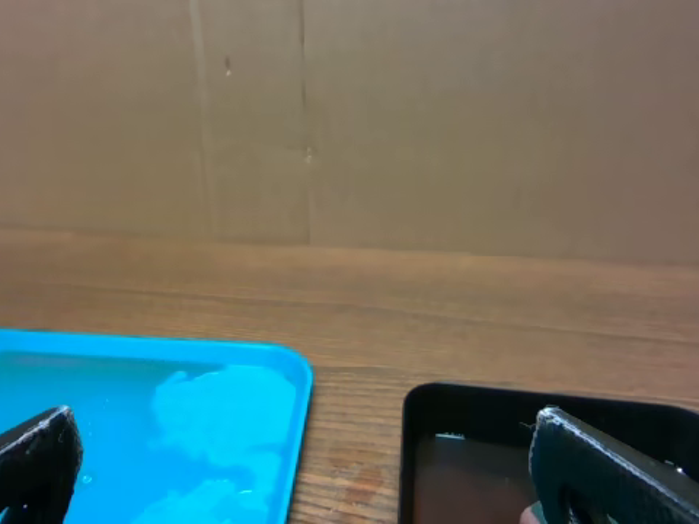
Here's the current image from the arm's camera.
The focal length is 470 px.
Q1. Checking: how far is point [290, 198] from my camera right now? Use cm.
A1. I'd estimate 63.1 cm.

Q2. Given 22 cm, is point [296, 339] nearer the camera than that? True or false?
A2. false

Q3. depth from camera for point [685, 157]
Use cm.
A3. Roughly 54.2 cm.

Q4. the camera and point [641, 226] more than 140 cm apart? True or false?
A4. false

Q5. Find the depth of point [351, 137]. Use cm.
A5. Approximately 58.5 cm.

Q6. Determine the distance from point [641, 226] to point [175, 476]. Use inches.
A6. I get 22.1 in.

